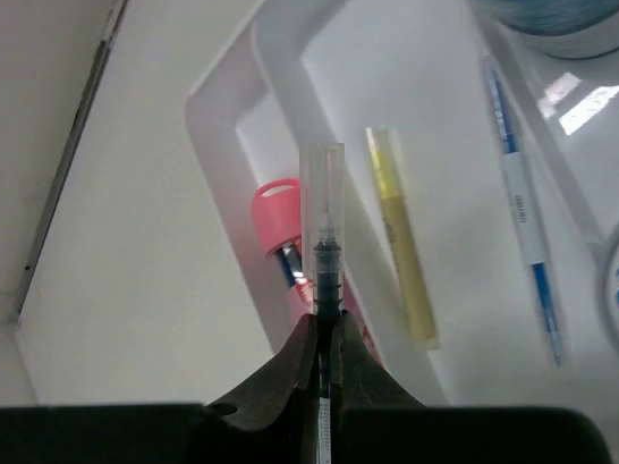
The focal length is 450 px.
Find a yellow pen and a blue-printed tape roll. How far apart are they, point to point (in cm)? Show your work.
Yellow pen: at (421, 323), depth ≈ 23.2 cm
Blue-printed tape roll: at (569, 23), depth ≈ 13.1 cm
Gap across the image ≈ 10.6 cm
Depth gap = 23.2 - 13.1 = 10.1 cm
Distance = √(gap across the image² + depth gap²) = √(10.6² + 10.1²) = 14.6 cm
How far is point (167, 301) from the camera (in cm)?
41.4
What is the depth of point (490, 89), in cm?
19.5
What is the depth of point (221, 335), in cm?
36.6
